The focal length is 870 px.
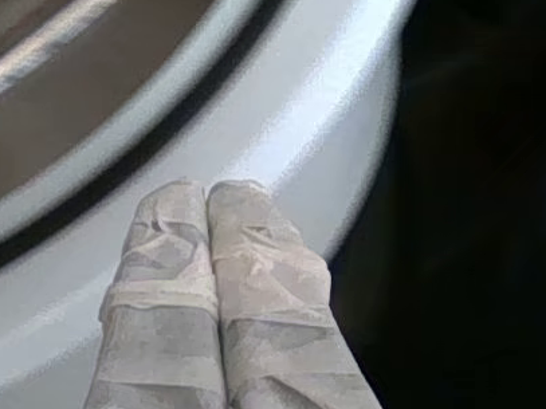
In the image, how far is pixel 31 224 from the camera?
6.86 inches

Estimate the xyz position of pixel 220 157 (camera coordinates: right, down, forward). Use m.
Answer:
(-0.011, -0.009, 0.178)

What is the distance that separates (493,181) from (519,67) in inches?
1.93

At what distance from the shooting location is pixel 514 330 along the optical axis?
0.954 feet

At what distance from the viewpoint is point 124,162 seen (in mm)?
180

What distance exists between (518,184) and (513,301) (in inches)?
1.71

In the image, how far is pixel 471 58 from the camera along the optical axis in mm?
343

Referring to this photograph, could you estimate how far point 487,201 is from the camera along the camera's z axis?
12.36 inches

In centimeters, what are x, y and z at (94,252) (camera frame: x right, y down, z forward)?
(-3.6, 1.0, 17.0)

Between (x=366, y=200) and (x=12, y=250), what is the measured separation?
0.552 ft

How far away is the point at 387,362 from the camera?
0.289m

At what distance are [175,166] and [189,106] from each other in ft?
0.049

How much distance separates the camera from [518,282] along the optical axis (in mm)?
299

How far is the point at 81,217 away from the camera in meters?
0.174

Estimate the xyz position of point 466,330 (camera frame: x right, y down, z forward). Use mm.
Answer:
(61, 41, 292)

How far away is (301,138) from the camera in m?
0.183
